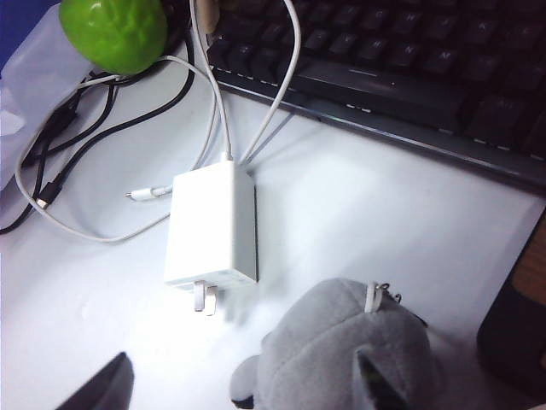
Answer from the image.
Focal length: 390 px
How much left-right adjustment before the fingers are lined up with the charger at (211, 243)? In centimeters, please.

Roughly 2.9 cm left for the charger at (211, 243).

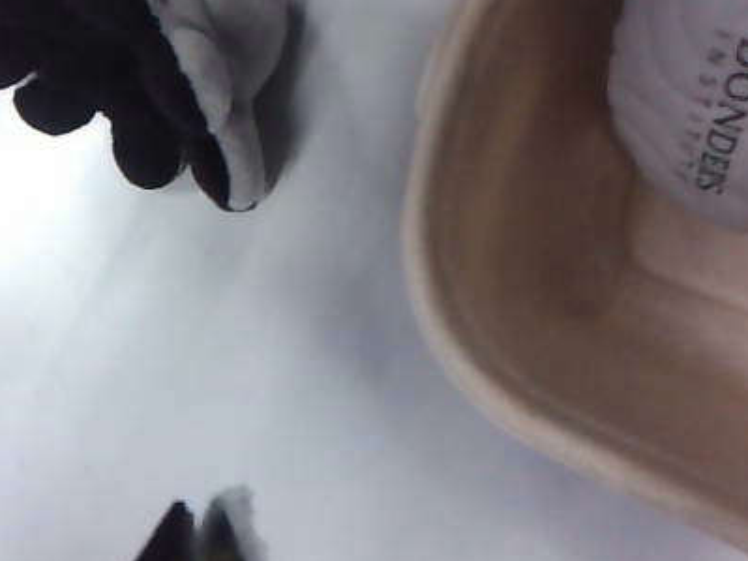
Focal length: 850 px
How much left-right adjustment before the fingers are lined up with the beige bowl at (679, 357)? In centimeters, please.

Roughly 8.9 cm right for the beige bowl at (679, 357).

